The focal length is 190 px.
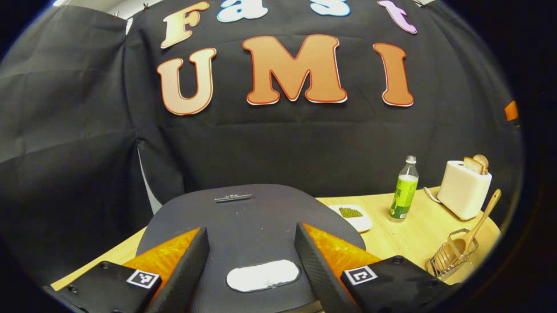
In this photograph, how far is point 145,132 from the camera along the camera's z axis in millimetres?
756

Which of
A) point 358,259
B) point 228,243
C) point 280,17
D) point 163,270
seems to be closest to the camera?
point 163,270

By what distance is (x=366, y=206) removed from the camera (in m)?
0.538

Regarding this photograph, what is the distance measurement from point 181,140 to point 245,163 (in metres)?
0.318

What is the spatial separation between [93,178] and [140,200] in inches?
13.83

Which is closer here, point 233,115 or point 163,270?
point 163,270

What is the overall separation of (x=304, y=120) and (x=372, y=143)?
255mm

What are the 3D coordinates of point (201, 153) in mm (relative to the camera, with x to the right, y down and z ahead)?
(-319, -15, 708)

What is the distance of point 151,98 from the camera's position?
0.706 metres

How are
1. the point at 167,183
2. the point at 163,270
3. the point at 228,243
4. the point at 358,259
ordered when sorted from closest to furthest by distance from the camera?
1. the point at 163,270
2. the point at 358,259
3. the point at 228,243
4. the point at 167,183

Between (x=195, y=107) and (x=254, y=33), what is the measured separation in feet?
1.342

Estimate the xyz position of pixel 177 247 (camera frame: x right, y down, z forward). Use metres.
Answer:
(-0.067, 0.073, 0.098)

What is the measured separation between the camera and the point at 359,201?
22.92 inches

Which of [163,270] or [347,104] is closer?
[163,270]

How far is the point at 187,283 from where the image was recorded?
0.241 ft

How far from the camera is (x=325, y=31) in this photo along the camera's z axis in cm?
49.0

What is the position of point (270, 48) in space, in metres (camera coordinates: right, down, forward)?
(-0.012, -0.428, 0.535)

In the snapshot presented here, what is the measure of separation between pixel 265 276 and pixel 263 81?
612 mm

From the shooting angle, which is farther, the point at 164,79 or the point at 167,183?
the point at 167,183

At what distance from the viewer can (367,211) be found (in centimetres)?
50.8

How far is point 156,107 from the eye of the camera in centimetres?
71.0

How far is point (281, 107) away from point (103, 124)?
804mm

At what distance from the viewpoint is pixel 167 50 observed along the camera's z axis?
584mm
